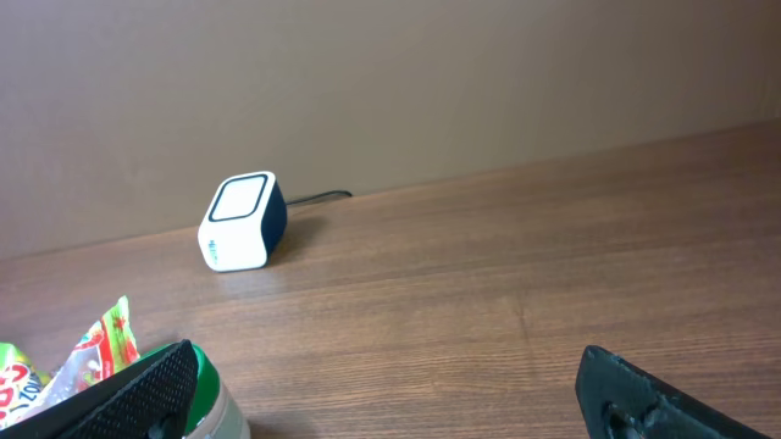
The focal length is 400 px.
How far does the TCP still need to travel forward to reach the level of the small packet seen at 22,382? About 0.167 metres.
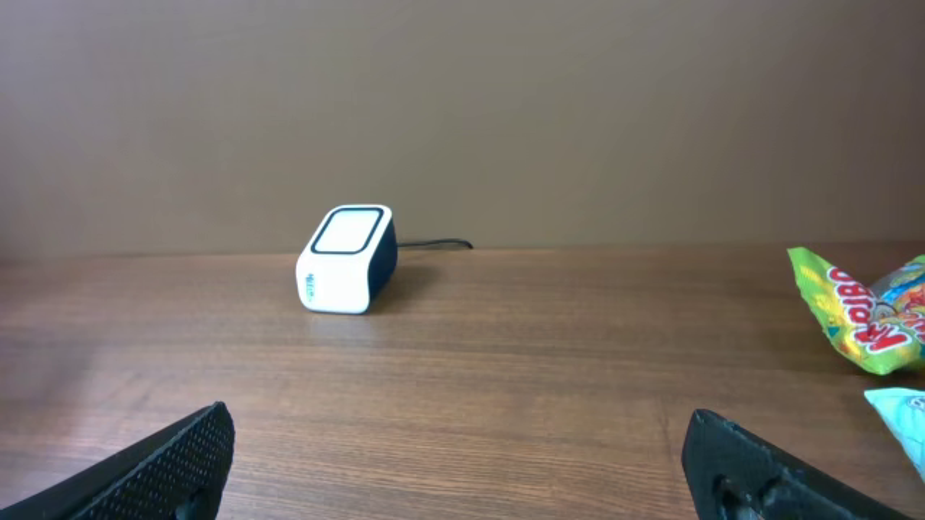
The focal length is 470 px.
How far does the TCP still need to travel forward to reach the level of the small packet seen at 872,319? About 0.234 metres.
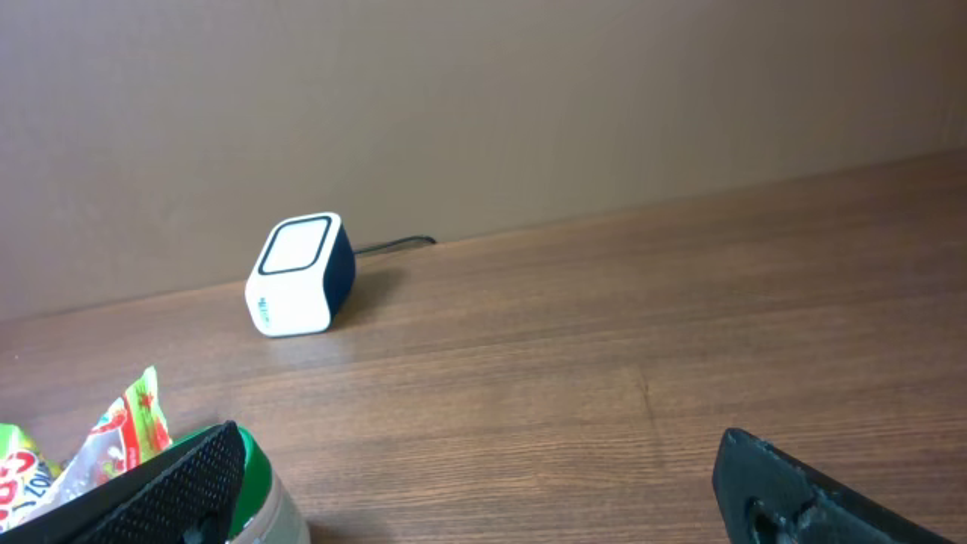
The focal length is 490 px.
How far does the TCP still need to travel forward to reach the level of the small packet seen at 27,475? About 0.166 metres.
